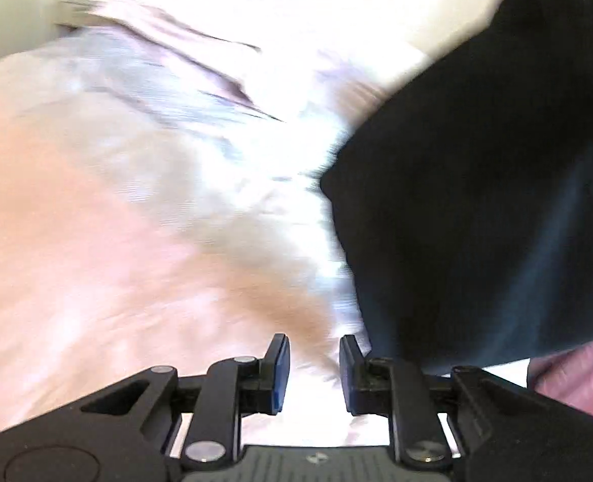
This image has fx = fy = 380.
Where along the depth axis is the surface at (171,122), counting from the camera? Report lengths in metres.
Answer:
0.733 metres
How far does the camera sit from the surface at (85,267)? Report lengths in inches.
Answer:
16.2 inches
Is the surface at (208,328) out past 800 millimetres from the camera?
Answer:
no
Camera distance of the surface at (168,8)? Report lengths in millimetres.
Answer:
836 millimetres
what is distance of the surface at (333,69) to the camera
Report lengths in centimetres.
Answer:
94.6 centimetres
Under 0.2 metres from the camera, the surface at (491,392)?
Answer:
yes
